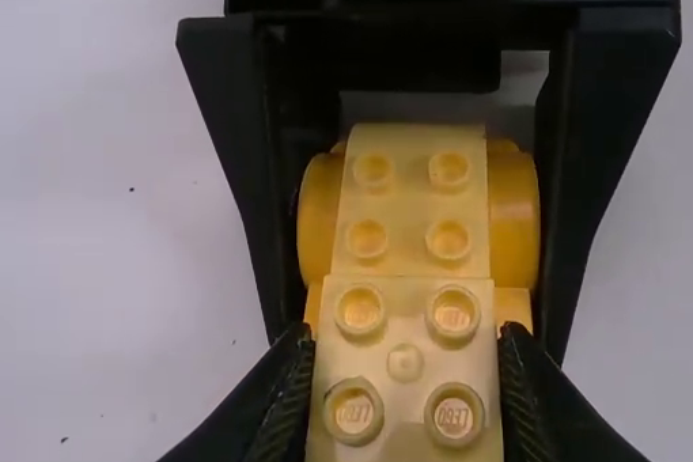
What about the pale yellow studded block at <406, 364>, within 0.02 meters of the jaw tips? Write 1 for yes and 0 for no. 1
